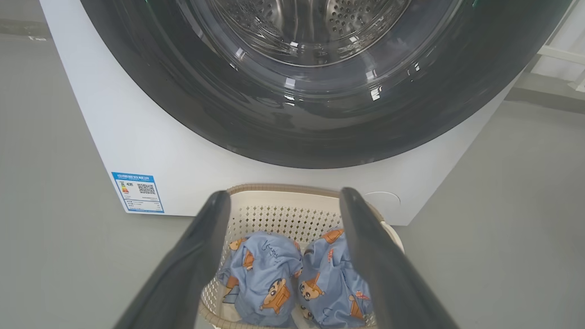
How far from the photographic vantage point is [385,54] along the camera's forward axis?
352mm

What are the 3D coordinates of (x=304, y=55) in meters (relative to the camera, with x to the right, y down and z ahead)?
(0.016, -0.143, 0.360)

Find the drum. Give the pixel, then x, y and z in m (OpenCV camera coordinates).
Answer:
(348, 7), at (0.068, -0.191, 0.329)

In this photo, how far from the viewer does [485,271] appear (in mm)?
573

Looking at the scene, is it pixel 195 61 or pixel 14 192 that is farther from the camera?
pixel 14 192

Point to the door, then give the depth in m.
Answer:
[158,81], 0.302 m

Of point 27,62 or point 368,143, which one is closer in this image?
point 368,143

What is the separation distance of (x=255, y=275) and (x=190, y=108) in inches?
9.55

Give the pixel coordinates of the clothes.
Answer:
[264, 277]

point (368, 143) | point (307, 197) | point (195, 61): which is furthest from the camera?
point (307, 197)

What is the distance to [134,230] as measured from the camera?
0.528 metres

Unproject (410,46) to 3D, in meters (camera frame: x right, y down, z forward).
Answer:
(0.146, -0.145, 0.337)

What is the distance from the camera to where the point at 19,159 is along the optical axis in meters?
0.602

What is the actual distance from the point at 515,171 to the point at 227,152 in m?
0.864

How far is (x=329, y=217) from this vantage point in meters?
0.521

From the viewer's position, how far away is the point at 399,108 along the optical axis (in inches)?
13.63

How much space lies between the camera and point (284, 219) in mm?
525

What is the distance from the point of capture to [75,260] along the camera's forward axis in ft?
1.560

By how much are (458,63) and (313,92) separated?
6.71 inches

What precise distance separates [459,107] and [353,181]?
8.34 inches

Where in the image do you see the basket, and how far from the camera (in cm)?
(287, 216), 52.2 cm
